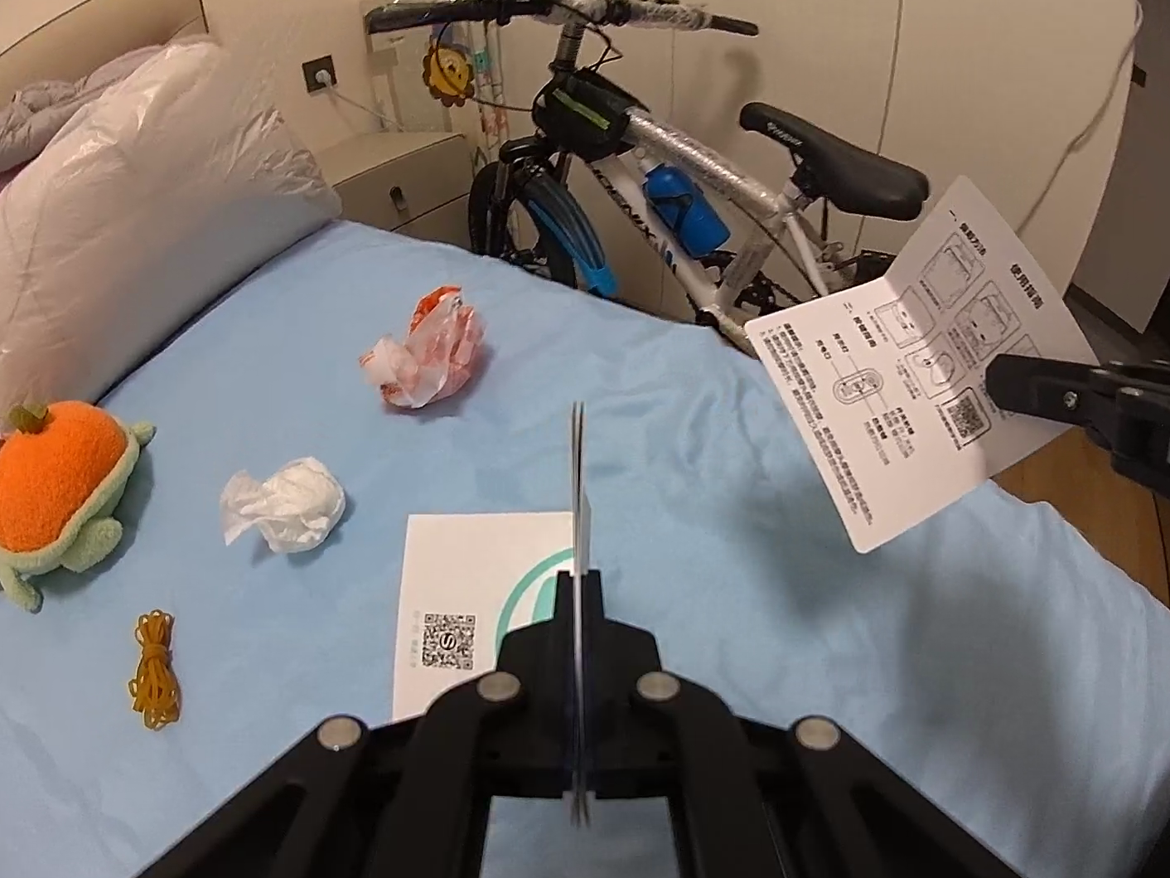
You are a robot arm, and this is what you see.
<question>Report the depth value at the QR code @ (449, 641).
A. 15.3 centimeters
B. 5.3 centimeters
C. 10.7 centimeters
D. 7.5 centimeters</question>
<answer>A</answer>
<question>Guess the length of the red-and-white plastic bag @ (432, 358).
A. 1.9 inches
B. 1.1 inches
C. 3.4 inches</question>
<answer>C</answer>
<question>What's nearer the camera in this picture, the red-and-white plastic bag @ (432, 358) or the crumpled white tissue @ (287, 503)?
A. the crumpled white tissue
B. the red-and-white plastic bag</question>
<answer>A</answer>
